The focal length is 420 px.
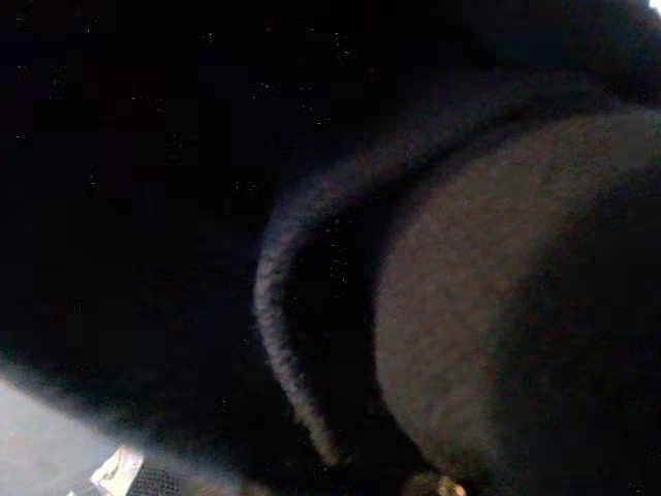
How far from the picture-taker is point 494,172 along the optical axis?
0.228 ft

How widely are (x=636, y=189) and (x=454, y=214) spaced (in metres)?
0.03

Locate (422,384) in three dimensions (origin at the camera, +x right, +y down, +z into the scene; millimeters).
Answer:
(14, 22, 65)

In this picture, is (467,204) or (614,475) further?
(467,204)

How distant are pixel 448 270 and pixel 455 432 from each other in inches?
0.94

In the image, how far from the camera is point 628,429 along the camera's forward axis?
0.154 ft

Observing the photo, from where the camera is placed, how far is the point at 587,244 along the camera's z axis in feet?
0.17

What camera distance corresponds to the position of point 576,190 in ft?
0.18

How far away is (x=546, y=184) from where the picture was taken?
0.06 m

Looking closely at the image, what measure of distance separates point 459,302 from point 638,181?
27mm

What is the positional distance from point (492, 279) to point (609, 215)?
16 mm

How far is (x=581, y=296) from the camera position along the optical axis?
50 millimetres

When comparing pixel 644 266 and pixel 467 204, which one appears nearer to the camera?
pixel 644 266

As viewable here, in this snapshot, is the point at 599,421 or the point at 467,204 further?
the point at 467,204

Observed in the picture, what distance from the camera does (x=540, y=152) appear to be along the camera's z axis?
0.07 m

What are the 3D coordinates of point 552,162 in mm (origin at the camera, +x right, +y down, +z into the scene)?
(33, -12, 63)

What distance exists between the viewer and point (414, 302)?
69 mm

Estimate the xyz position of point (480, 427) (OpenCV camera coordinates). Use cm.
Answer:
(2.1, 2.6, 5.8)

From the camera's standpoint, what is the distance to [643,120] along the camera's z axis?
6.1 centimetres
